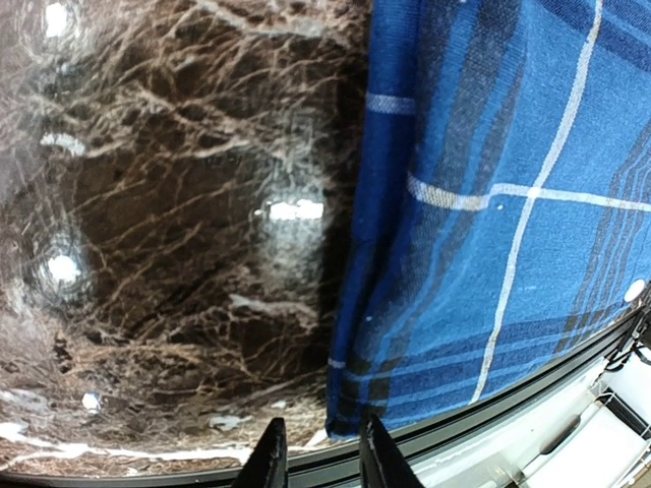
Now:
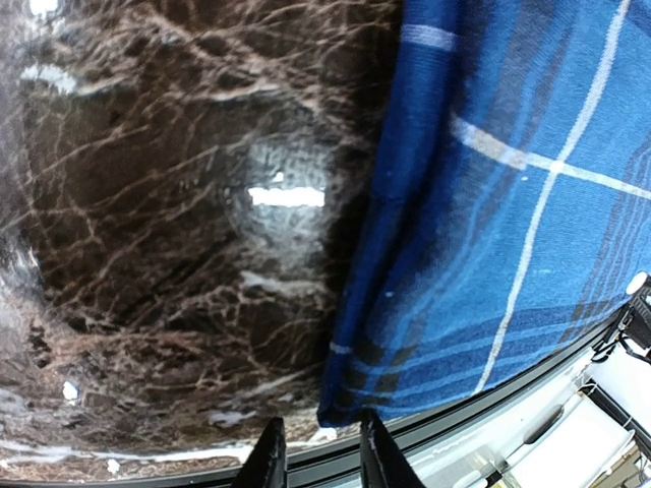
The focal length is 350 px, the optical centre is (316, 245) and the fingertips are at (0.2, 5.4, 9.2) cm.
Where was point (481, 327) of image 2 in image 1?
[469, 341]
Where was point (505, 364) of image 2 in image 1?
[499, 375]
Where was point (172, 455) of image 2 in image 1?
[178, 455]
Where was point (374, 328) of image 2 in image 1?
[360, 346]
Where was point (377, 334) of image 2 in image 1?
[363, 350]
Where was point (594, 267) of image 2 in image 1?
[584, 280]
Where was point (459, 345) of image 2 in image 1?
[447, 357]
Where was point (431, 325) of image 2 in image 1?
[414, 342]
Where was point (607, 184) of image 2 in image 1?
[592, 202]
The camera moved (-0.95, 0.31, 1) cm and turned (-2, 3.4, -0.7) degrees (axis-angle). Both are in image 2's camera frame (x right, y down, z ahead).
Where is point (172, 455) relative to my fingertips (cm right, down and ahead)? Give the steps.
In image 1: (178, 455)
Lens distortion: too large to triangulate
Depth by eye ≈ 8.4 cm
Right of the camera ≈ -4.3 cm
Down from the camera ≈ 6.2 cm
From the fingertips = (right, down, depth) − fingertips = (-4.3, 6.2, 8.4) − (0.2, 5.4, 9.2) = (-4.5, 0.8, -0.8) cm
Between the fingers? maybe
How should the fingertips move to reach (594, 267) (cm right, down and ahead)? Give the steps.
In image 1: (584, 280)
Lens distortion: too large to triangulate
Depth by eye ≈ 10.7 cm
Right of the camera ≈ 10.9 cm
Down from the camera ≈ 0.9 cm
From the fingertips = (right, down, depth) − fingertips = (10.9, 0.9, 10.7) − (0.2, 5.4, 9.2) = (10.7, -4.5, 1.5) cm
Between the fingers? no
